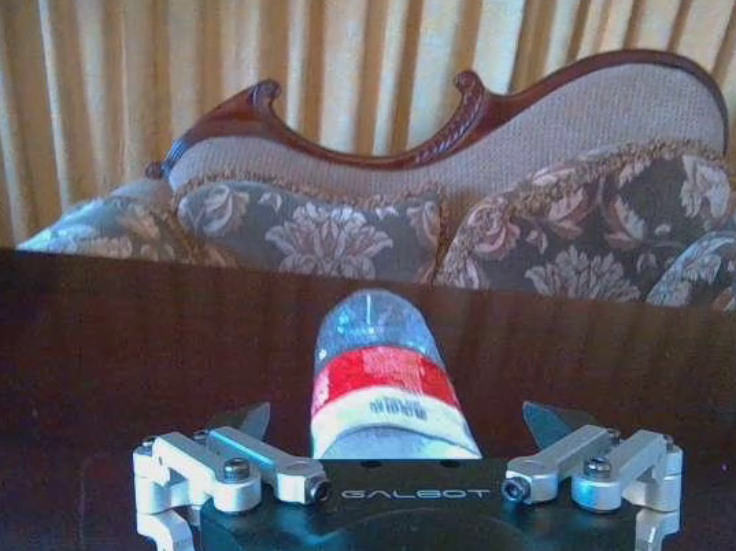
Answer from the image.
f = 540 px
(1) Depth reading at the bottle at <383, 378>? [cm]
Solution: 23.6 cm
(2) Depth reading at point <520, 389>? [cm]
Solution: 34.2 cm
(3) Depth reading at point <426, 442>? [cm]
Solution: 21.2 cm
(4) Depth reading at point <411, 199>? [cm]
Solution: 143.6 cm
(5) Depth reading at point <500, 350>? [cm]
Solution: 38.6 cm
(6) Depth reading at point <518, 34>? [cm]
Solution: 191.1 cm
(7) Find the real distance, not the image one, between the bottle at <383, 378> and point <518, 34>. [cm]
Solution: 197.1 cm
